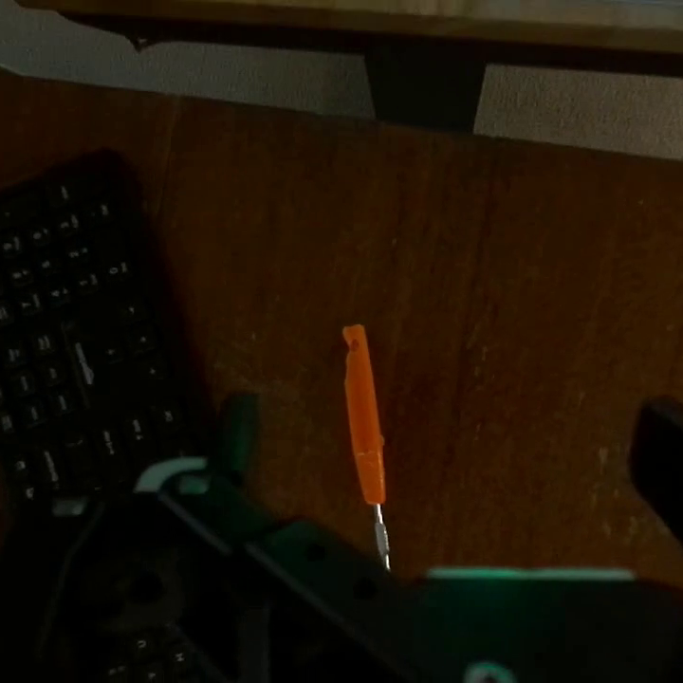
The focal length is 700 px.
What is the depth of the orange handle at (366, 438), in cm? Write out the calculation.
Actual size ~ 10.4 cm
Opposite edges: (351, 327), (376, 504)
Size in pixels = sqrt((376 - 351)**2 + (504 - 327)**2) = 179 px
Distance = focal length * actual size / size in pixels = 700 * 10.4 / 179 = 40.7 cm
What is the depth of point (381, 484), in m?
0.41
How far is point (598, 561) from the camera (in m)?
0.39
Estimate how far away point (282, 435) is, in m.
0.42
